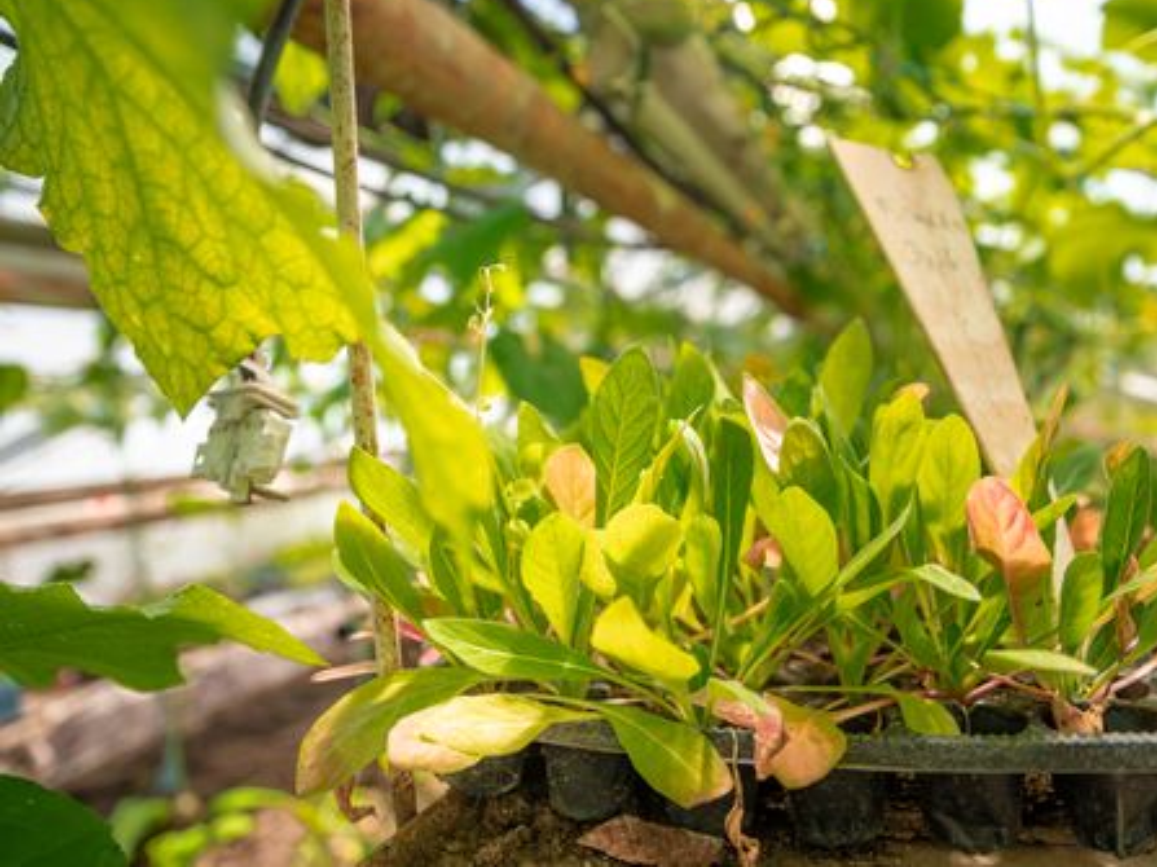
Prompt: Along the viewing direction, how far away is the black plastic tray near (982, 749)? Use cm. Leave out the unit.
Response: 53.1

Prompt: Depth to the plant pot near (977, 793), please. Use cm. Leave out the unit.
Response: 55.3

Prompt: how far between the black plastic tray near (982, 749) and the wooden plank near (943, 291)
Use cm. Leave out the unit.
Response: 23.1

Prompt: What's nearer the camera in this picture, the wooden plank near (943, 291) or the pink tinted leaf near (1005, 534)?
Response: pink tinted leaf

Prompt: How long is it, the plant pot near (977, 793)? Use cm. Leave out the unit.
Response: 5.6

